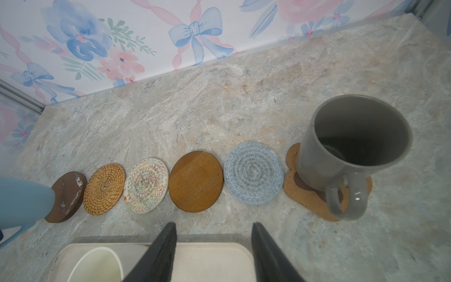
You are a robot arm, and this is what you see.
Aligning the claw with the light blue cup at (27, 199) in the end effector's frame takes 32.0 centimetres to the left and 11.9 centimetres down.
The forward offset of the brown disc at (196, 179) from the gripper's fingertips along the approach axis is 17.3 centimetres.
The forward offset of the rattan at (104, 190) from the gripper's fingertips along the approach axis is 20.9 centimetres.
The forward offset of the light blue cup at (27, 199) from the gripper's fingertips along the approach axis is 14.3 centimetres.
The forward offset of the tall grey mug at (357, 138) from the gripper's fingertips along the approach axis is 12.0 centimetres.
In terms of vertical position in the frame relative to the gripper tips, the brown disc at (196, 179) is further up.
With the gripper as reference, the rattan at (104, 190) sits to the left.
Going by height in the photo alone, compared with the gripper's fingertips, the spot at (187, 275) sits lower.
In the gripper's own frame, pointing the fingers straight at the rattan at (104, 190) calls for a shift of 23.8 centimetres to the left and 16.2 centimetres down.
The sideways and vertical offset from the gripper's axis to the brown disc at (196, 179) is 2.9 centimetres to the left and 10.6 centimetres down.
